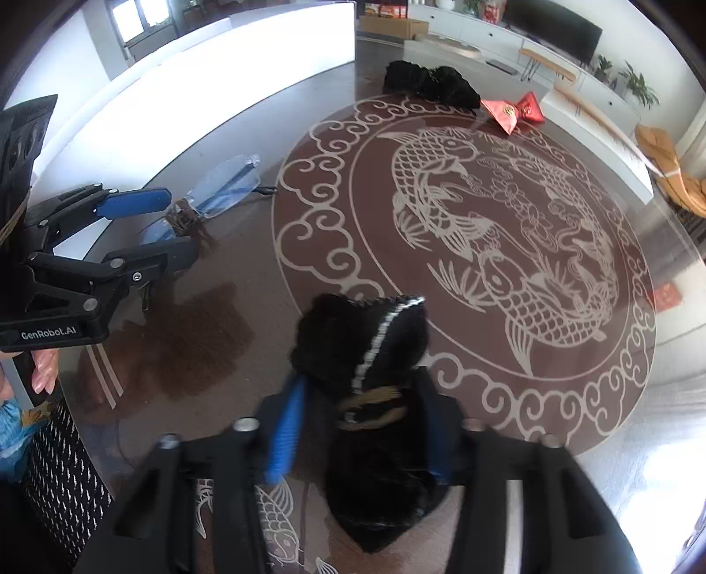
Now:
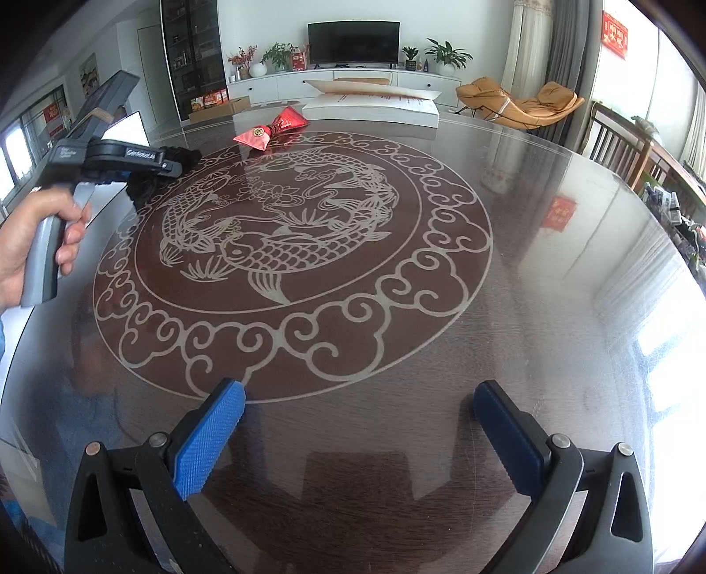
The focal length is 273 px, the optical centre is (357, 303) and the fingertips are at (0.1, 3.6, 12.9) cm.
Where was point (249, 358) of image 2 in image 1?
[488, 417]
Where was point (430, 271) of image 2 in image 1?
[612, 391]
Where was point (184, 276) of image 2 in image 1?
[433, 275]
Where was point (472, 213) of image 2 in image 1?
[649, 342]
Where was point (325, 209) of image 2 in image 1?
[573, 274]
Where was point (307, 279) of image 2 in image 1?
[548, 355]
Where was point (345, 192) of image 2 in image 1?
[587, 261]
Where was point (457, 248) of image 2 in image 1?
[631, 376]
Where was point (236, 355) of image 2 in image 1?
[478, 410]
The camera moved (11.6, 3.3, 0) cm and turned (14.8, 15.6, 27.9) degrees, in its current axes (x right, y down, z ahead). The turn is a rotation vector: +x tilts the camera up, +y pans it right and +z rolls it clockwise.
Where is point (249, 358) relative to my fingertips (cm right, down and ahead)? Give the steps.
Same point in image 1: (488, 417)
Lens distortion: too large to triangulate
Depth by eye ≈ 12.5 cm
Right of the camera ≈ -5.3 cm
Down from the camera ≈ 2.7 cm
Offset = (right, down, depth) − fingertips = (-5.3, 2.7, 12.5) − (0.1, 3.6, 12.9) = (-5.4, -0.9, -0.4) cm
Between the fingers? no
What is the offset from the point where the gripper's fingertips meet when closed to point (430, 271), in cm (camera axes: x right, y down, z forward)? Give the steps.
Same point in image 1: (612, 391)
Lens distortion: too large to triangulate
Depth by eye ≈ 15.8 cm
Right of the camera = (x − centre x) × depth / focal length = (430 − 357) × 15.8 / 273 = 4.2 cm
Down from the camera = (y − centre y) × depth / focal length = (271 − 303) × 15.8 / 273 = -1.9 cm
Offset = (right, down, depth) − fingertips = (4.2, -1.9, 15.8) − (0.1, 3.6, 12.9) = (4.1, -5.5, 2.9) cm
Between the fingers? no
